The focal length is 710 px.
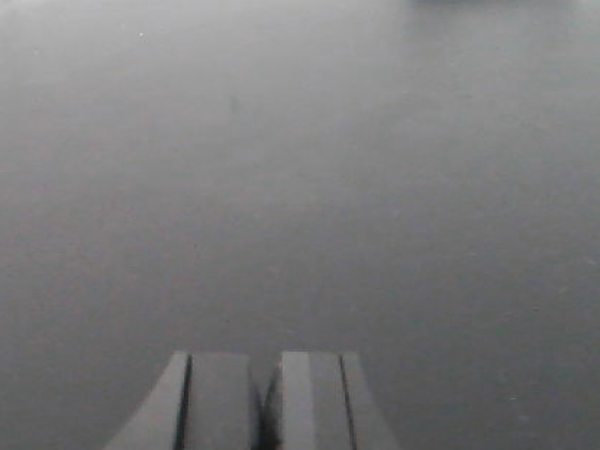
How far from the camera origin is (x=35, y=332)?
0.32m

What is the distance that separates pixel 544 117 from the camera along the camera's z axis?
471 mm

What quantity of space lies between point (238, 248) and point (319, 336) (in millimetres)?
81

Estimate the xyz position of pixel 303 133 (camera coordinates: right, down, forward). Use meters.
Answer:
(0.002, -0.060, 0.472)

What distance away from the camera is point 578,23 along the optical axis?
2.003 ft

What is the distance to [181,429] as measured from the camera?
92mm

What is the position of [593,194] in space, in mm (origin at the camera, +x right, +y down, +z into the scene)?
(157, -16, 394)

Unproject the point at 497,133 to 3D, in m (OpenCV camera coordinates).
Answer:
(0.124, -0.057, 0.456)

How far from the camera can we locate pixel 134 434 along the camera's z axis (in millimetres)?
88

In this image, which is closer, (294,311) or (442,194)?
(294,311)

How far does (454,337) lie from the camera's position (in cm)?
30.6

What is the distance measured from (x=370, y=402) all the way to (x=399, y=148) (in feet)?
1.17

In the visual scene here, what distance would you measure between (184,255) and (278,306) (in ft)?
0.21

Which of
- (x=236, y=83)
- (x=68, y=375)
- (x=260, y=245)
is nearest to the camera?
(x=68, y=375)

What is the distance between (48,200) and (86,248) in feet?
0.20

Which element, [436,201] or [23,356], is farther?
[436,201]

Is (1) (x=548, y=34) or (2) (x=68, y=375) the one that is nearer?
(2) (x=68, y=375)

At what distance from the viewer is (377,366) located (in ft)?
0.96

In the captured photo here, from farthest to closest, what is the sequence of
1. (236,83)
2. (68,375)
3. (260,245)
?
(236,83) > (260,245) > (68,375)

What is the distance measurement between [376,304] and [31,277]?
0.562 feet

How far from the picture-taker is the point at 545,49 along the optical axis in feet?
1.86

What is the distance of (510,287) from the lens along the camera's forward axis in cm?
33.3

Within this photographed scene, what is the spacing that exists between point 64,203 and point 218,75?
19.7cm
